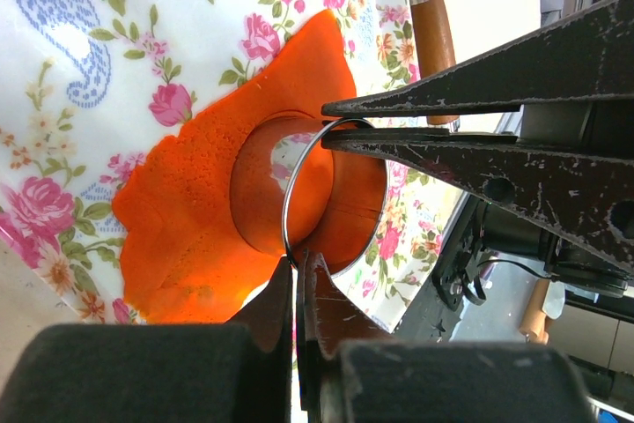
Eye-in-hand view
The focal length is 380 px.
So how far away from us is the wooden handle seen at (x=433, y=40) in this picture? Round it.
Answer: roughly 9 inches
What lateral offset do the fingertips have to make up to be aligned with the wooden handle seen at (x=433, y=40)? Round it.
Answer: 3 inches to the right
